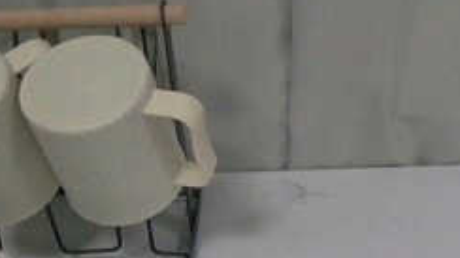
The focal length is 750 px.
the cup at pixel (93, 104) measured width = 84 mm
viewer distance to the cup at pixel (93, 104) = 416 mm
